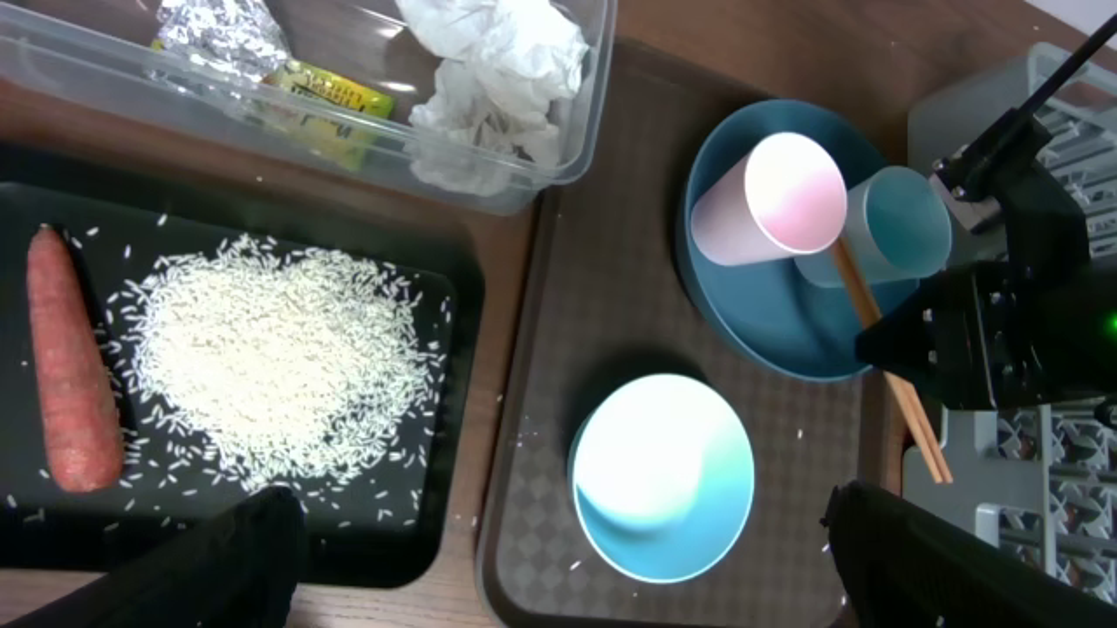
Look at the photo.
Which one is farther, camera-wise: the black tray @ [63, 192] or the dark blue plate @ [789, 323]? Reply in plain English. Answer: The dark blue plate is farther.
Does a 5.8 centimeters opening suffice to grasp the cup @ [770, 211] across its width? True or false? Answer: False.
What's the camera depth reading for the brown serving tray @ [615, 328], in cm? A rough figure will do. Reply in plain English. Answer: Roughly 39 centimeters from the viewpoint.
